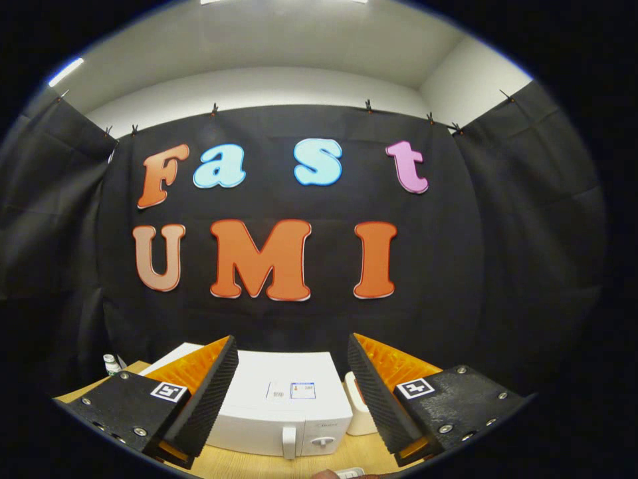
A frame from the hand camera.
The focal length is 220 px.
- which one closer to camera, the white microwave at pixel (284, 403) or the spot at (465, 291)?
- the white microwave at pixel (284, 403)
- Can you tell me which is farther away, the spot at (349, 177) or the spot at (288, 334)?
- the spot at (349, 177)
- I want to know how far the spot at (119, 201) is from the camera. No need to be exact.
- about 67 cm
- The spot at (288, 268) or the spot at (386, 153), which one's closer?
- the spot at (288, 268)
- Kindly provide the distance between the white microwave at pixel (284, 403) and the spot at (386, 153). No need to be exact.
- about 96 cm
